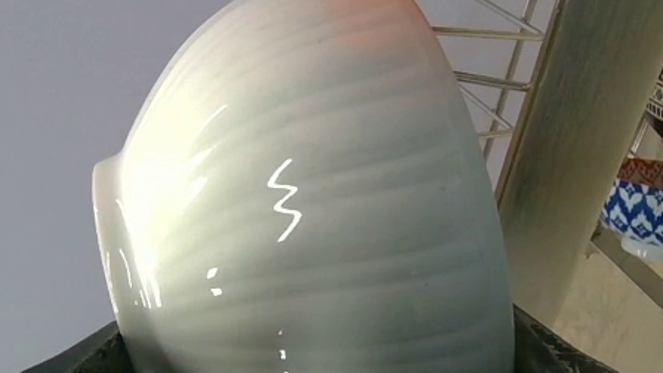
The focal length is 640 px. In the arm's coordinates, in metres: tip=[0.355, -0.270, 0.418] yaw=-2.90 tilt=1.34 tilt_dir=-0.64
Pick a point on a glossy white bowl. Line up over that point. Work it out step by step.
Glossy white bowl: at (298, 222)
Where the gripper would land: (545, 301)
Gap right in the image: about 0.046 m (as if seen from straight overhead; perspective puts the point's pixel left of the landing spot)
Gap up in the image: about 0.023 m
Image right, in the arm's axes = (cos(yaw), sin(yaw)) = (cos(-2.90), sin(-2.90)) = (-0.971, -0.239)
Image up, in the arm's axes = (-sin(yaw), cos(yaw)) = (0.239, -0.971)
Move = gap right * image right + gap up * image up = 0.046 * (-0.971, -0.239) + 0.023 * (0.239, -0.971) = (-0.039, -0.033) m
Goal = tip + move = (0.355, -0.270) + (-0.039, -0.033) = (0.316, -0.303) m
Distance to move = sqrt((-0.039)^2 + (-0.033)^2) = 0.051 m
Lined up before the move (within 0.02 m)? 0.051 >= 0.02, so no
